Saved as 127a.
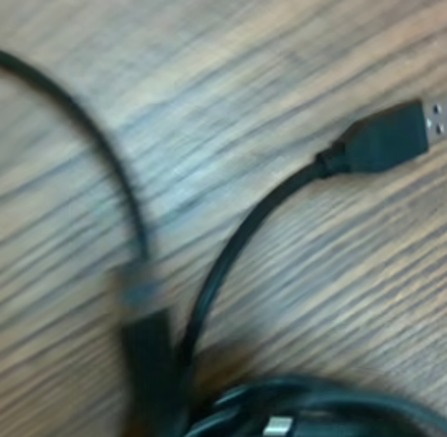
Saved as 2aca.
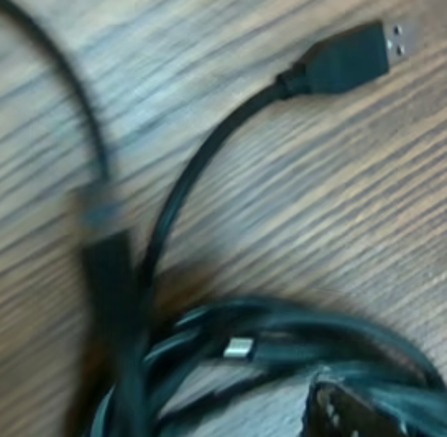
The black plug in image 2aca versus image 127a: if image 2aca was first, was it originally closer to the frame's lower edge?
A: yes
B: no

B

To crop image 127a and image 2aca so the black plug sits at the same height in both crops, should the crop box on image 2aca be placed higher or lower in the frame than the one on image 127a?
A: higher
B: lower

A

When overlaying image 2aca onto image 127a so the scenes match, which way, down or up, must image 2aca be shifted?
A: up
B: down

B

